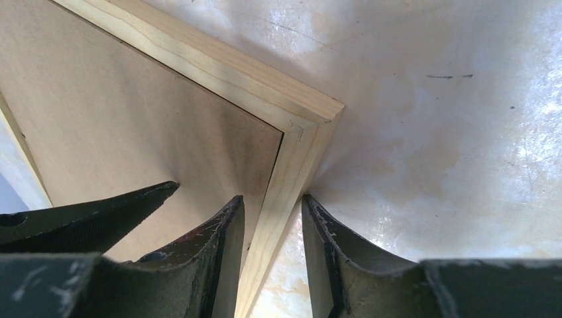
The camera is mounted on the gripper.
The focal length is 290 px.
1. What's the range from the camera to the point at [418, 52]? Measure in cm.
It's 8.9 cm away.
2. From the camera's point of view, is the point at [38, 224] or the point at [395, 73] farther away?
It's the point at [38, 224].
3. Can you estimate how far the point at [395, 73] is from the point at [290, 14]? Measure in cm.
Just about 4.3 cm.
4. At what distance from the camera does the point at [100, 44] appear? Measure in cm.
That's 15.8 cm.
